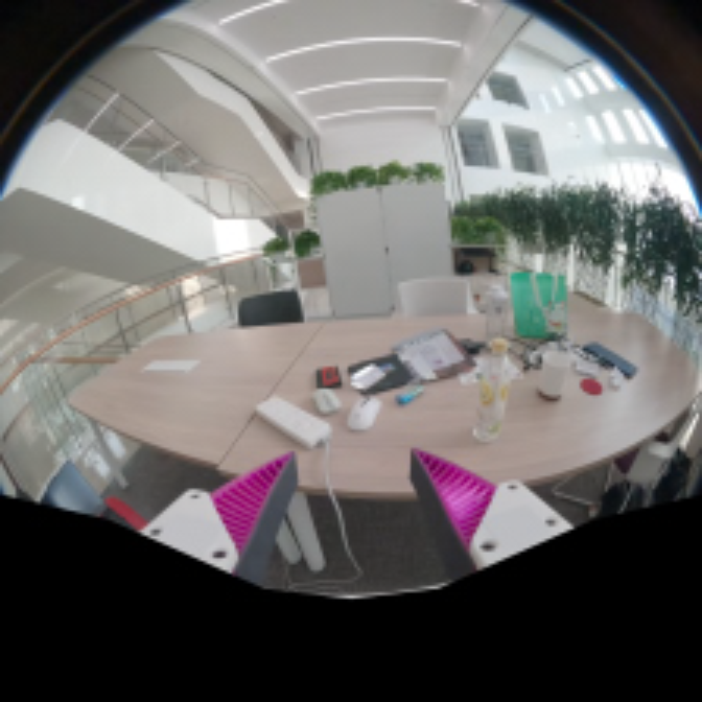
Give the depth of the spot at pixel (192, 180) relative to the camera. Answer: 3.71m
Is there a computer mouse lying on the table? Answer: Yes, a white mouse is on the table.
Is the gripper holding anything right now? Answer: No, nothing.
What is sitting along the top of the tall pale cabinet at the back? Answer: Leafy green plants are on top of the cabinet.
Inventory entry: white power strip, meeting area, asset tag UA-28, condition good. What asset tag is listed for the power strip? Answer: The power strip's asset tag is UA-28.
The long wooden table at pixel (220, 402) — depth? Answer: 0.79m
